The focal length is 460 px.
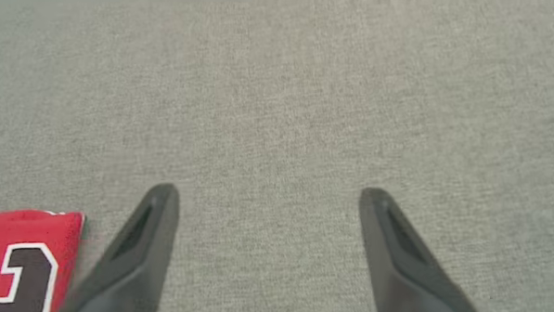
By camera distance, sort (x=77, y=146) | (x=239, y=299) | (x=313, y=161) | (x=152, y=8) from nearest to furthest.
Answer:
(x=239, y=299)
(x=313, y=161)
(x=77, y=146)
(x=152, y=8)

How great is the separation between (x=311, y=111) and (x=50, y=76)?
0.190m

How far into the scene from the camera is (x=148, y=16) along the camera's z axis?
32.9cm

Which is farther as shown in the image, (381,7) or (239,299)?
(381,7)

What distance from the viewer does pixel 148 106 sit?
0.271 metres

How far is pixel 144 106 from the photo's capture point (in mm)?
272

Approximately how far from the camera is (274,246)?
207 mm

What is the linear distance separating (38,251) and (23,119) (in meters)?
0.120

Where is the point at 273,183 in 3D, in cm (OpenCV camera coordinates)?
(-0.2, 1.3, 22.5)

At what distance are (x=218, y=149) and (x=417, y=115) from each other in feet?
0.338

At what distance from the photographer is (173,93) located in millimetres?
273

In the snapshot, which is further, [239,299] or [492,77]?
[492,77]

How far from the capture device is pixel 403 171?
216 mm

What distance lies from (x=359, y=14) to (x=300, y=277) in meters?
0.170

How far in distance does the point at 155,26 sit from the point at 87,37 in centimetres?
5.4

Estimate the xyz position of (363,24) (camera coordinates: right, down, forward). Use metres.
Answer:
(0.052, -0.080, 0.279)

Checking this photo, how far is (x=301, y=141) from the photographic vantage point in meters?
0.235

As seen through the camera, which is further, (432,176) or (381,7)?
(381,7)

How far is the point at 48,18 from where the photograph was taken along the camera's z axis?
1.188 ft

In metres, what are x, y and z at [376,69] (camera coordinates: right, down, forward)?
(0.054, -0.048, 0.255)

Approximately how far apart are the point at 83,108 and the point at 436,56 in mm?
212

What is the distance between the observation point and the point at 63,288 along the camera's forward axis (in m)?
0.202

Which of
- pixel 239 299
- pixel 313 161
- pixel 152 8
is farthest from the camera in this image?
pixel 152 8
